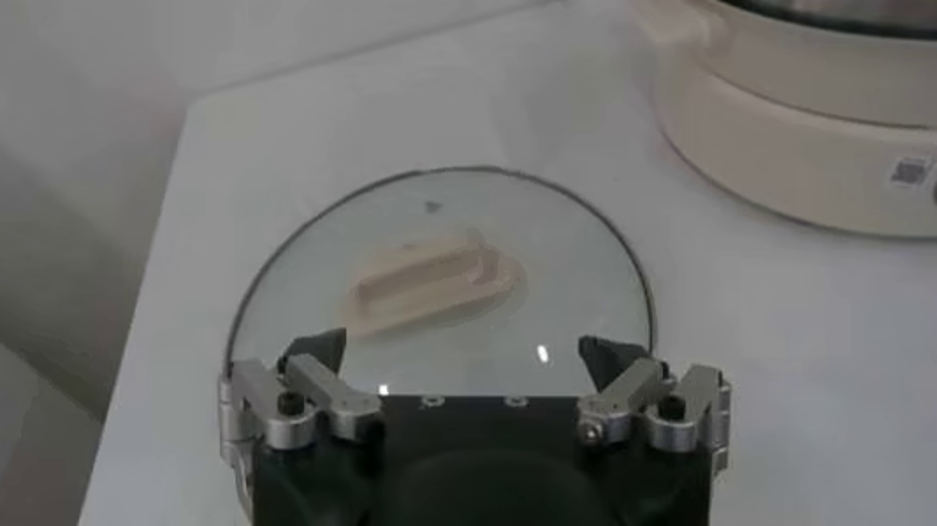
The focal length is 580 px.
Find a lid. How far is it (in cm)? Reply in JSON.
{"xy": [468, 266], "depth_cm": 36.0}
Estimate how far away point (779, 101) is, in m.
0.346
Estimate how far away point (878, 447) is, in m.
0.285
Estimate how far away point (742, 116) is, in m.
0.370
